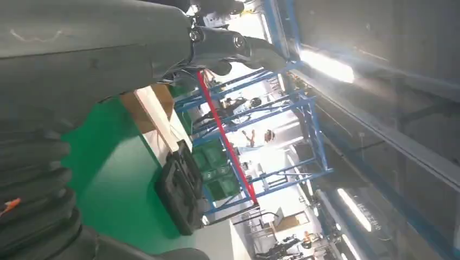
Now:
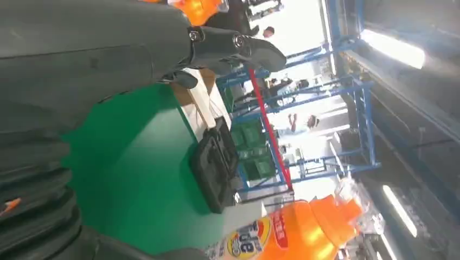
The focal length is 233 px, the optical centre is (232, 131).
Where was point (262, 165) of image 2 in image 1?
[226, 184]
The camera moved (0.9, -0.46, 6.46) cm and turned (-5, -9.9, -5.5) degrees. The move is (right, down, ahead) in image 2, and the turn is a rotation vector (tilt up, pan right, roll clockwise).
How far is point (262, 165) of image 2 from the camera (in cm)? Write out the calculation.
Same point in image 1: (226, 184)
Lens distortion: small
Corrected for the turn = (226, 184) rotated by (5, 9.9, 5.5) degrees = (262, 164)
Parallax in y = 164 − 165 = -1 px, too small to triangulate
Depth by eye ≈ 307.2 cm
